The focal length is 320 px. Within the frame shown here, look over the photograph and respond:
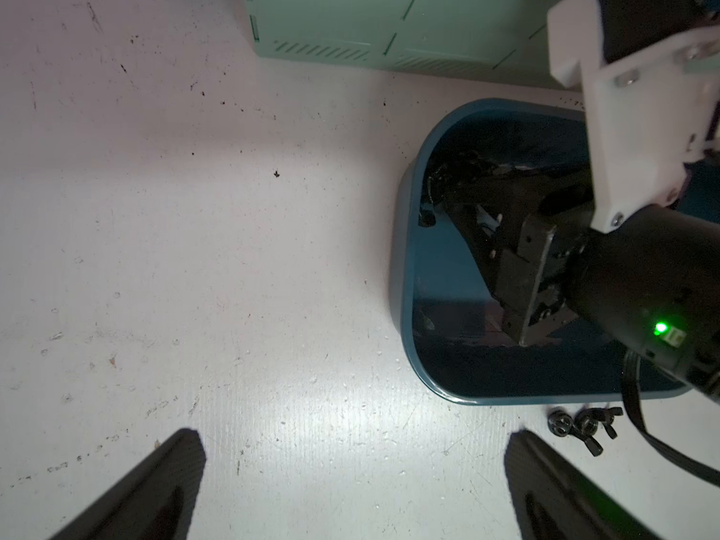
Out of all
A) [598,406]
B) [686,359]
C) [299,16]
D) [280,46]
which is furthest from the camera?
[598,406]

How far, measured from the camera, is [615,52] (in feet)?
0.398

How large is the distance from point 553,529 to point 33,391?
28.0cm

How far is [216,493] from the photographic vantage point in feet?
0.756

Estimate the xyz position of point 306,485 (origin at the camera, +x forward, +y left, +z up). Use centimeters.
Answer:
(24.4, 4.1, -15.3)

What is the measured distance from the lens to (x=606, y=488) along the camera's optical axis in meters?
0.309

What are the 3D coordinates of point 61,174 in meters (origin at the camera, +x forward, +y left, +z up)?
(0.190, 0.181, 0.054)

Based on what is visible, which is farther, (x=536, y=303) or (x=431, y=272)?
(x=431, y=272)

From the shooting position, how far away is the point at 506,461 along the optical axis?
3.86 inches

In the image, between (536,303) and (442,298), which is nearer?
(536,303)

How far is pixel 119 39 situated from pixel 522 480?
283 millimetres

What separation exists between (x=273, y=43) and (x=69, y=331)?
210 mm

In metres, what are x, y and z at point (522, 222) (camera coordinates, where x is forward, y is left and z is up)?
(0.154, -0.077, 0.021)

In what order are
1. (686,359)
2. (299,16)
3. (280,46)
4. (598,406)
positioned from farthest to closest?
(598,406), (280,46), (299,16), (686,359)

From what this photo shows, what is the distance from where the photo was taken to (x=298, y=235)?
223 mm

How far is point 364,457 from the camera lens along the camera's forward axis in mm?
252

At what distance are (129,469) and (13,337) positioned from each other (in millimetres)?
107

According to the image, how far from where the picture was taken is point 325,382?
0.239 meters

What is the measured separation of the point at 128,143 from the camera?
196 mm

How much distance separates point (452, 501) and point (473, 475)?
0.026 meters

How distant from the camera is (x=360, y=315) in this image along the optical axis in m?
0.239

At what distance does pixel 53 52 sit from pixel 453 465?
38.5 cm

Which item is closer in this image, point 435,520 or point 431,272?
point 431,272
